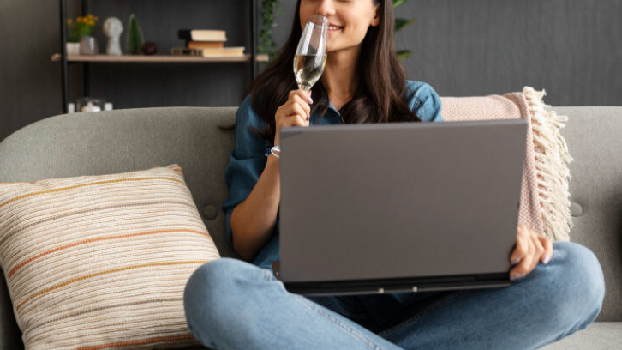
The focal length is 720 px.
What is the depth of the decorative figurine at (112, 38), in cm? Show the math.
Endpoints: (113, 16), (113, 56)
Real size ≈ 17.2 cm
Size in pixels = 56 − 16 = 40 px
Distance = focal length × real size / size in pixels = 720 × 17.2 / 40 = 309.6 cm
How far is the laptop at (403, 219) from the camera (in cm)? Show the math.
Endpoints: (279, 207), (520, 207)
Real size ≈ 34.7 cm
Size in pixels = 520 − 279 = 241 px
Distance = focal length × real size / size in pixels = 720 × 34.7 / 241 = 103.7 cm
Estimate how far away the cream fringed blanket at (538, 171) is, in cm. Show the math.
Endpoints: (461, 97), (568, 240)
Real size ≈ 40.8 cm
Size in pixels = √((568 − 461)² + (240 − 97)²) = 179 px
Distance = focal length × real size / size in pixels = 720 × 40.8 / 179 = 164.1 cm
